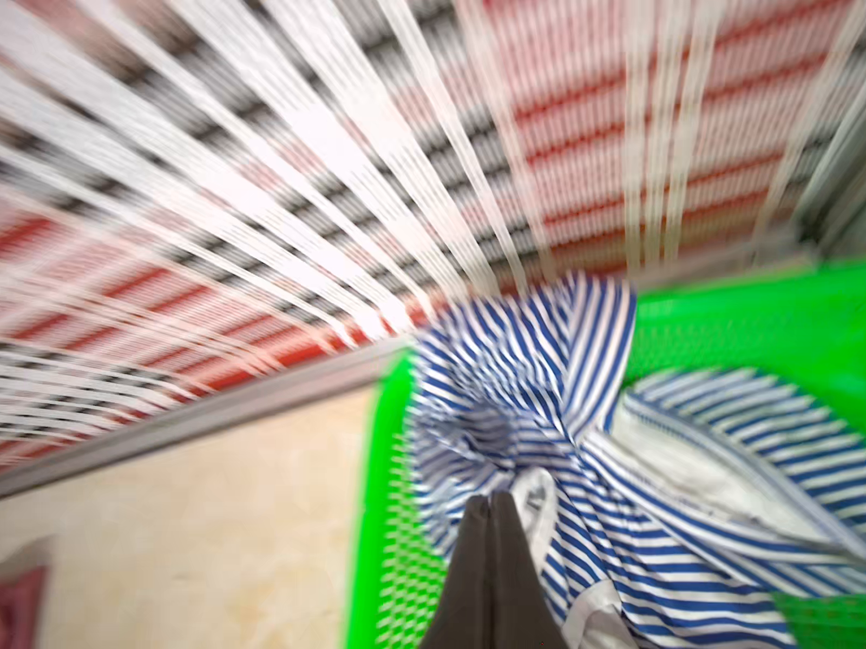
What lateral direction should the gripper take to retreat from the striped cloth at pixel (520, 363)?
Left.

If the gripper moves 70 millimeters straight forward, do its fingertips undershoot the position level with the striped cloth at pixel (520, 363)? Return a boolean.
True

